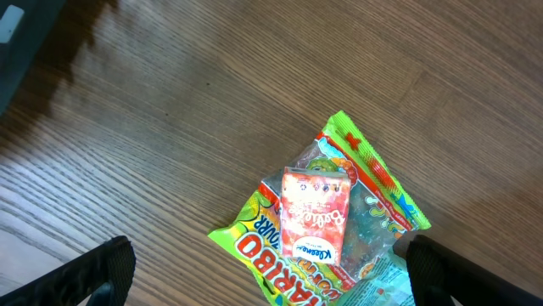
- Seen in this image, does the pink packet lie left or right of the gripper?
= right
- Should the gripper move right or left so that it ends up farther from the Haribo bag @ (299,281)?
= left
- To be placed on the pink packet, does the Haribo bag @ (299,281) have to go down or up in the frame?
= up
